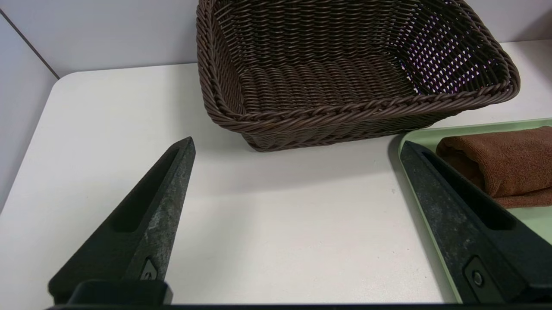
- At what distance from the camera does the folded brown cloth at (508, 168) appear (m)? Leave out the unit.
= 0.249
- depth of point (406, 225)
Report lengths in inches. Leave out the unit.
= 11.0
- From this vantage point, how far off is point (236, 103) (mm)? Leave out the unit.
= 309
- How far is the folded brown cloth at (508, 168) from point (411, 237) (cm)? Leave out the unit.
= 10.7
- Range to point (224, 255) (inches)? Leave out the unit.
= 10.4
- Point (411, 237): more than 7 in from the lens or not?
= yes
